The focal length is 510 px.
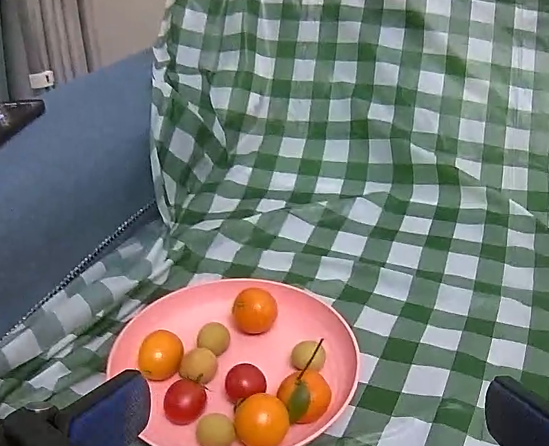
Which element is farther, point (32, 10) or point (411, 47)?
point (32, 10)

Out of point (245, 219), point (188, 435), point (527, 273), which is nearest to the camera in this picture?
point (188, 435)

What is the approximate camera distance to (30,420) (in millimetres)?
83

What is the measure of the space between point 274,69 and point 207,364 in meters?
0.461

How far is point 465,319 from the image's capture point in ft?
1.451

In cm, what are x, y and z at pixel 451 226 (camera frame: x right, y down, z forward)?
(19.8, 0.3, 55.8)

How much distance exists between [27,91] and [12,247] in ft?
1.999

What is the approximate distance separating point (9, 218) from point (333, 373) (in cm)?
29.6

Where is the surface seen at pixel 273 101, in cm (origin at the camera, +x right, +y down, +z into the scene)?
(-0.3, -16.9, 70.6)

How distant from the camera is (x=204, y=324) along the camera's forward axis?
441 millimetres

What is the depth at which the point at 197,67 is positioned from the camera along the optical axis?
685 mm

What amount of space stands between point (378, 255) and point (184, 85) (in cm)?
32.7

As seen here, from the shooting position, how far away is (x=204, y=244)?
0.547 metres

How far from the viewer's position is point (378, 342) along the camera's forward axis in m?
0.428

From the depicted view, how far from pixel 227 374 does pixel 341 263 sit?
0.183m

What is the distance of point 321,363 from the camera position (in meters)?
0.392

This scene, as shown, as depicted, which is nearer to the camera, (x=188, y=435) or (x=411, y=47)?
(x=188, y=435)

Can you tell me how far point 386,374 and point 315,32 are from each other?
19.28 inches

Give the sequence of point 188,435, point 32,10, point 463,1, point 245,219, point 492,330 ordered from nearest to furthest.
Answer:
point 188,435 < point 492,330 < point 245,219 < point 463,1 < point 32,10

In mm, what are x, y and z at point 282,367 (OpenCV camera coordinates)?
(6, 114, 399)

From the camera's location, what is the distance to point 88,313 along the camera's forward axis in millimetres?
422

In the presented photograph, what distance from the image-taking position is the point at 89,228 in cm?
49.1

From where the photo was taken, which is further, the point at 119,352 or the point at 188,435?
the point at 119,352
